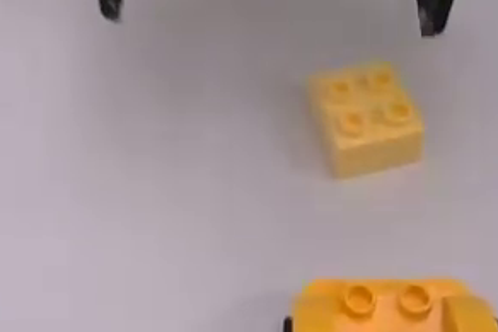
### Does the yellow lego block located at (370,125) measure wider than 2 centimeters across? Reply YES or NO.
YES.

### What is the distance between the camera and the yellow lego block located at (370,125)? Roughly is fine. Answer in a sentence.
Its depth is about 24 centimeters.

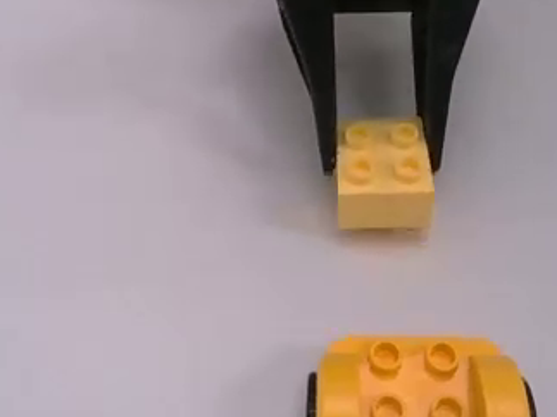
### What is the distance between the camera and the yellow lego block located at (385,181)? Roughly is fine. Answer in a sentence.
Its depth is about 23 centimeters.

